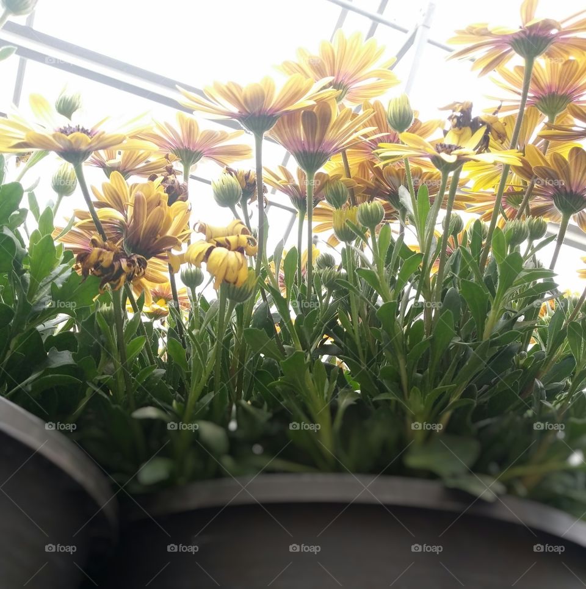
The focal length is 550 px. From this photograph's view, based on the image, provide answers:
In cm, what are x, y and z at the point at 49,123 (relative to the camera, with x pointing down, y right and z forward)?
(-11, -16, 36)

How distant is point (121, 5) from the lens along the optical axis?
98.9 inches

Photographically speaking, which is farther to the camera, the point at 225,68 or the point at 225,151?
the point at 225,68

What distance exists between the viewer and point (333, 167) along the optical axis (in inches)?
15.7

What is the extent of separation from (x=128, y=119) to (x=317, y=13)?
2.66m

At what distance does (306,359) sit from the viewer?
31cm

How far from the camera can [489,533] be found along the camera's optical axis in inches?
9.0

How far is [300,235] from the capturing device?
16.0 inches

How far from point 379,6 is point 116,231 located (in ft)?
9.13

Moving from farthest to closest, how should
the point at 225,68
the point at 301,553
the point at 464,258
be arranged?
1. the point at 225,68
2. the point at 464,258
3. the point at 301,553

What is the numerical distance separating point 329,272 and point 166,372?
0.41 feet

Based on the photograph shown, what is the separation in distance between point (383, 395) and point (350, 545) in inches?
2.9

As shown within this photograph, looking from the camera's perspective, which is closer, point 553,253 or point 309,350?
point 309,350

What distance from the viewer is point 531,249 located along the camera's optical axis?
1.32 feet

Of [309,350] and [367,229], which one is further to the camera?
[367,229]

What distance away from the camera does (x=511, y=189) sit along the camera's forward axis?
40cm

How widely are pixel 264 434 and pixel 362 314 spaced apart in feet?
0.34

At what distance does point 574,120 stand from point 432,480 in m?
0.29

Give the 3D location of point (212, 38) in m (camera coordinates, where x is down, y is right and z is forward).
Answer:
(-1.14, -0.36, 2.48)

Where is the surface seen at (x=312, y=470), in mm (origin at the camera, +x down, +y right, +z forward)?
(80, 9, 252)

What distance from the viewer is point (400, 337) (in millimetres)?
295

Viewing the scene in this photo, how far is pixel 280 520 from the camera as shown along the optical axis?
0.74 ft

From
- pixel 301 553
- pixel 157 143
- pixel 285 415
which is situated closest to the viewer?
pixel 301 553
